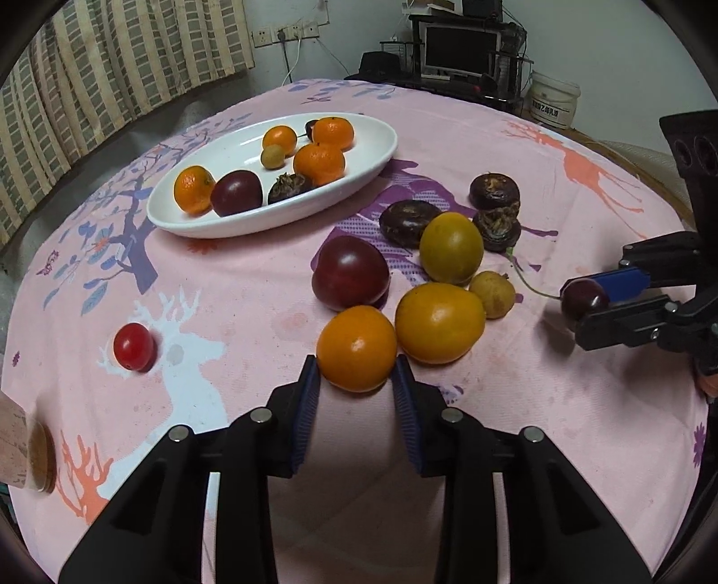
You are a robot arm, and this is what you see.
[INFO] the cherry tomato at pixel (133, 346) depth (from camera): 125 millimetres
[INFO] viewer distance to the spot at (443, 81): 898 millimetres
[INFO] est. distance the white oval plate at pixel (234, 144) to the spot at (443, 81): 1098 millimetres
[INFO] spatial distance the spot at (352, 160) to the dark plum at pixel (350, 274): 174 millimetres
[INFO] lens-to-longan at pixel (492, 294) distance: 126 millimetres
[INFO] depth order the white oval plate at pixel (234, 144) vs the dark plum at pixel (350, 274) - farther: The white oval plate
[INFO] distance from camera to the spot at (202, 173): 199 millimetres
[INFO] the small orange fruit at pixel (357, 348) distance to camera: 103 millimetres
